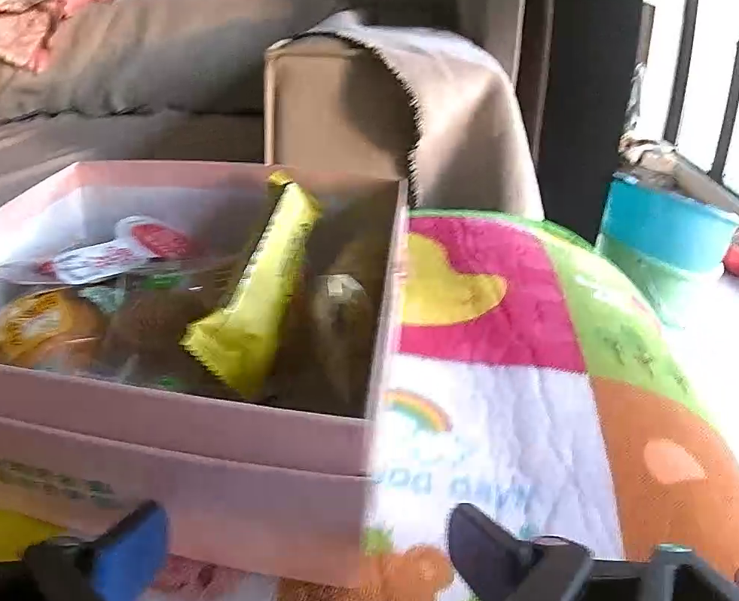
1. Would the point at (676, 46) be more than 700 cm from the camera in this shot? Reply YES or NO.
NO
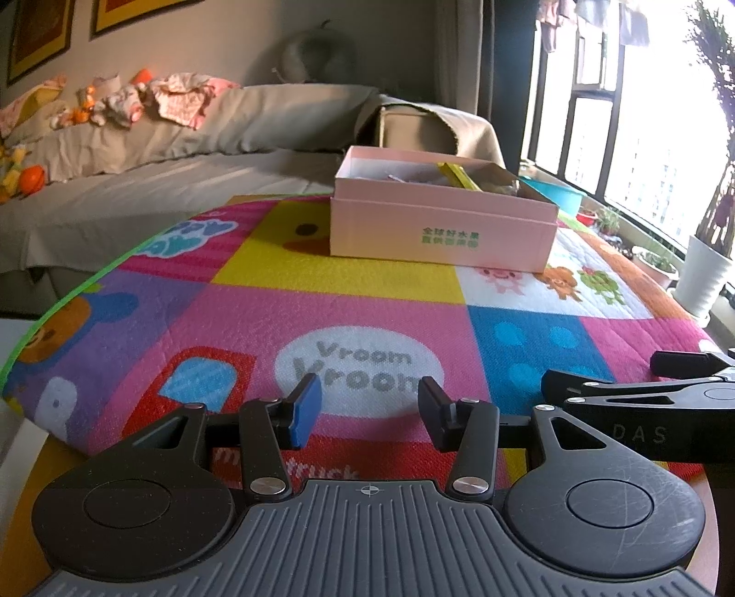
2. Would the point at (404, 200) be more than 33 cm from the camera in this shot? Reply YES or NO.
NO
